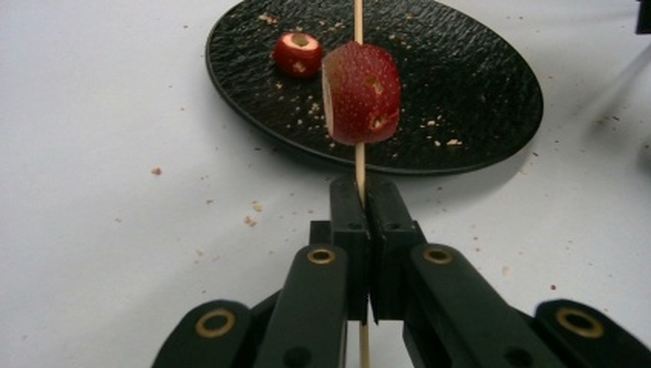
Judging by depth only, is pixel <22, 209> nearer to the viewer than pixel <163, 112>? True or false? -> true
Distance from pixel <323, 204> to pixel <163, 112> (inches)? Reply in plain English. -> Looks like 4.2 in.
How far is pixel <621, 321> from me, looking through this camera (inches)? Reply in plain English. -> I'd estimate 5.5 in.
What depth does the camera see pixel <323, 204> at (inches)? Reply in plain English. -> That's 6.3 in.
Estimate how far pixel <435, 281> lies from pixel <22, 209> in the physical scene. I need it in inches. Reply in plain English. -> About 6.7 in.
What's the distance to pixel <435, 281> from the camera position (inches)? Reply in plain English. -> Looks like 2.4 in.
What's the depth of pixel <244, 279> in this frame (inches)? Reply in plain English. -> The depth is 5.2 in.
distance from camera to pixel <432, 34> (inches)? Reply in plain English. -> 10.1 in, roughly.
